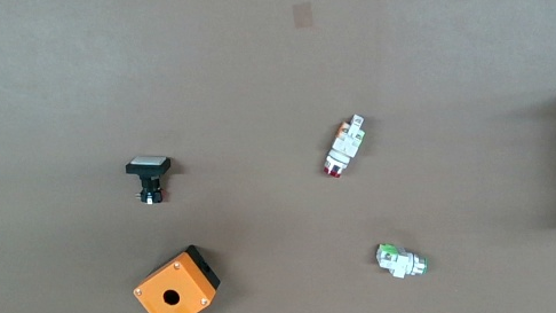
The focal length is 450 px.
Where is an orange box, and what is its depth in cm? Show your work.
Position in the image: (181, 288)
Opposite edges: (148, 312), (209, 267)
Size in pixels = √((209 - 148)² + (312 - 267)²) = 76 px
True size ≈ 9.5 cm
Depth = focal length · true size / size in pixels = 450 · 9.5 / 76 = 56.2 cm
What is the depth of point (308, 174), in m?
0.60
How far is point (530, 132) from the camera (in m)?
0.57
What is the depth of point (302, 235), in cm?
61.1
